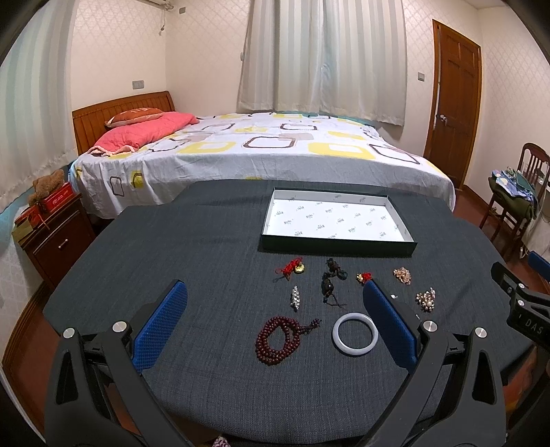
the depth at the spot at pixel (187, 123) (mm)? 1478 mm.
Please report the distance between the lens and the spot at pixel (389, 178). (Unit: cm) 68.4 cm.
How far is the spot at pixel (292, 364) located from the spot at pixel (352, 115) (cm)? 205.6 cm.
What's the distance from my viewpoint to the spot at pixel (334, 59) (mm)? 1460 mm.
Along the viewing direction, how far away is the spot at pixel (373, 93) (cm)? 157.3 cm.
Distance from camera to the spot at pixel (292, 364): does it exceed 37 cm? No.
